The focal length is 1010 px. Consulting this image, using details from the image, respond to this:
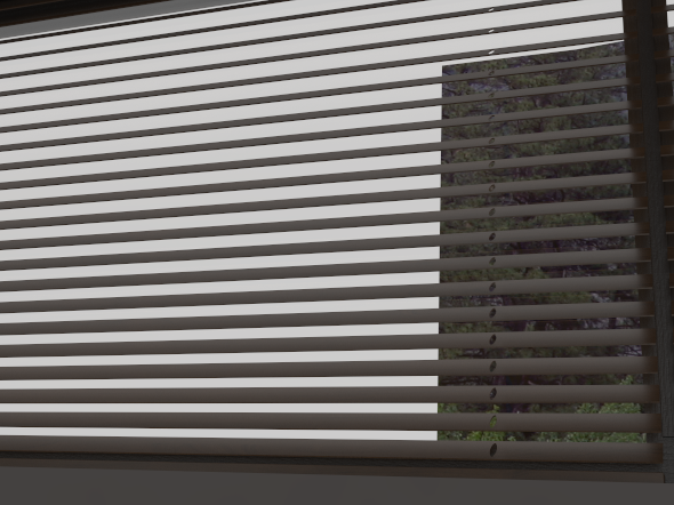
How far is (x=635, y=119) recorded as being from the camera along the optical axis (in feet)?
4.58

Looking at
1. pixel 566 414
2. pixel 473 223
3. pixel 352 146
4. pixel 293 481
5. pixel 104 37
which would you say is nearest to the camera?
pixel 293 481

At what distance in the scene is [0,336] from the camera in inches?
65.1

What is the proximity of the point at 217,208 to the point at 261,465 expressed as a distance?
39cm

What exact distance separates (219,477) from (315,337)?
0.37 meters

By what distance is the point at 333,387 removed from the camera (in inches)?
54.7

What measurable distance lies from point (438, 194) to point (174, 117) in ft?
1.69

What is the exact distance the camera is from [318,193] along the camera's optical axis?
1.54m

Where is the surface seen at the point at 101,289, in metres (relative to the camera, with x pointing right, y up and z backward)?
(-0.38, -0.06, -1.62)

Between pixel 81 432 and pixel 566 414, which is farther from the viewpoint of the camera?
pixel 81 432

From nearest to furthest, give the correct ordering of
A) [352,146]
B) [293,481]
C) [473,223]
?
[293,481]
[473,223]
[352,146]

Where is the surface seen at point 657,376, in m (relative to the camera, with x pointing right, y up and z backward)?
(0.40, -0.15, -1.29)

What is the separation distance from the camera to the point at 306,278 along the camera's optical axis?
150cm

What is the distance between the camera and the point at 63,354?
152cm

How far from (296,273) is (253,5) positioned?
0.46 m

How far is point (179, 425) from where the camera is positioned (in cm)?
142

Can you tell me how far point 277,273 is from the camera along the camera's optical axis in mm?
1451

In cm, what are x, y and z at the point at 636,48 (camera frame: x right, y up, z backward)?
(42, 29, -143)

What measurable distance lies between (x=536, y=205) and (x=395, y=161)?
239mm

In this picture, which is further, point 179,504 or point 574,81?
point 574,81

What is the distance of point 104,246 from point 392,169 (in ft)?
1.66

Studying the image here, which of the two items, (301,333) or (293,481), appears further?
(301,333)

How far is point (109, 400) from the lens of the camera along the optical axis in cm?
147
